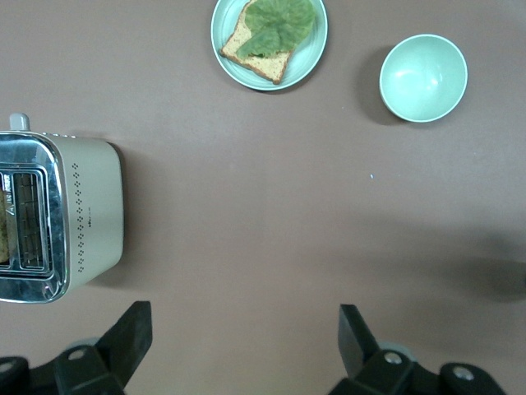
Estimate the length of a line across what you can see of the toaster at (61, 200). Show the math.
Actual span ~ 24.2 cm
Edge pixels: (61, 135), (61, 296)
Span in the image = 296 - 135 = 161 px
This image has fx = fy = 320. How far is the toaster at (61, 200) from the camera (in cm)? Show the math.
Distance from the camera = focal length * actual span / span in the image = 320 * 24.2 / 161 = 48.1 cm
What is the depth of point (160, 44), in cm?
57.8
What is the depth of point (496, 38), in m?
0.537
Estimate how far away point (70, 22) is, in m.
0.585
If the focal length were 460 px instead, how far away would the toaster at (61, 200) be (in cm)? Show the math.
Distance from the camera = focal length * actual span / span in the image = 460 * 24.2 / 161 = 69.1 cm
